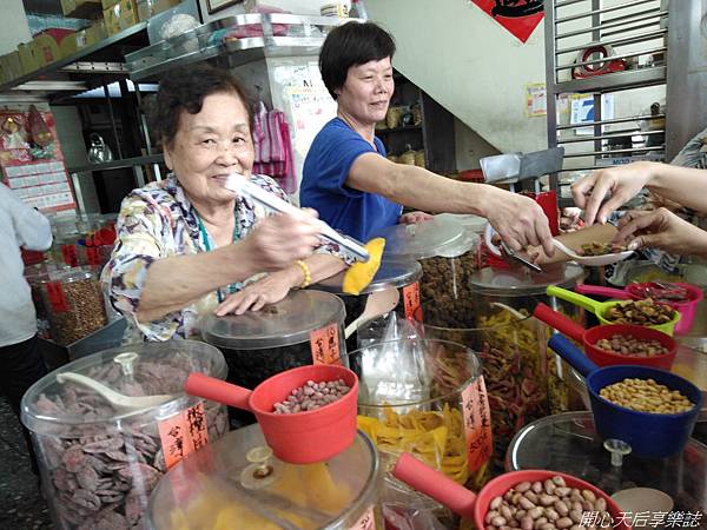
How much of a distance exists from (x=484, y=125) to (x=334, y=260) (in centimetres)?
390

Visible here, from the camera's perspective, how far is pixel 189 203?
1175 millimetres

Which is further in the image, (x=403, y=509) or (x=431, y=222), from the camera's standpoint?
(x=431, y=222)

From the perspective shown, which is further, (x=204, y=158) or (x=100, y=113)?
(x=100, y=113)

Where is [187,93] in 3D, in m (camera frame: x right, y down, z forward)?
(-0.37, -0.39, 1.07)

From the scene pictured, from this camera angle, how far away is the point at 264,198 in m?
0.74

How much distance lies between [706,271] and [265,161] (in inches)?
85.9

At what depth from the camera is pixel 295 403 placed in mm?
585

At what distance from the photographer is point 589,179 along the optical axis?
1058mm

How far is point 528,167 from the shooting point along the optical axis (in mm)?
1571

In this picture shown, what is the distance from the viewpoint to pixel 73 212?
4441 millimetres

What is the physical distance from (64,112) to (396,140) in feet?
13.6

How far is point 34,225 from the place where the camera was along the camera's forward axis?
2396mm

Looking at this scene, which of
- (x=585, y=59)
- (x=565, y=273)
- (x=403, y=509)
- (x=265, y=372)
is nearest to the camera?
(x=403, y=509)

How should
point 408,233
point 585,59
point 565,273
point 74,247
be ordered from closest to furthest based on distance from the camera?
point 565,273 < point 408,233 < point 585,59 < point 74,247

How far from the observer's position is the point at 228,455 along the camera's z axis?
2.16 ft

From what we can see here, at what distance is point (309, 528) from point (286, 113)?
2.71 m

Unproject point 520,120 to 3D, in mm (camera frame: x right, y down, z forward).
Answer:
(1562, -1352, 4480)

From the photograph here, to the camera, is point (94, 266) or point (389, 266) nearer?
point (389, 266)

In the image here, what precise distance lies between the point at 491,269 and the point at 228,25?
191cm

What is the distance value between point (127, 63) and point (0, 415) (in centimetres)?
225

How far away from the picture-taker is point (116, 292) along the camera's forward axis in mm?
931

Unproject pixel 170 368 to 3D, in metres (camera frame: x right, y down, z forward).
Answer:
(-0.28, 0.16, 0.74)
